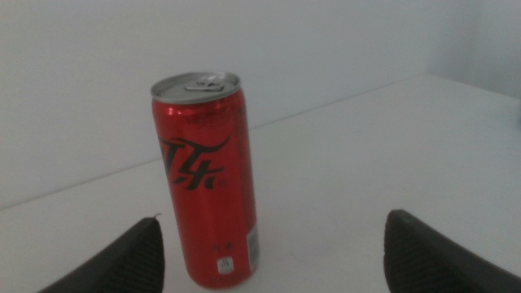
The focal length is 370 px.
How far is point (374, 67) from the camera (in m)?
0.554
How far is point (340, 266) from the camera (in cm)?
28.5
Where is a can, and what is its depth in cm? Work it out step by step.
Location: (208, 176)
Endpoints: (169, 188), (251, 171)
Size in pixels = √((251 - 169)² + (188 - 171)²) = 84 px
True size ≈ 5.3 cm
Distance from the camera = focal length × true size / size in pixels = 370 × 5.3 / 84 = 23.3 cm
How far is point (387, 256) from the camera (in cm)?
11.4
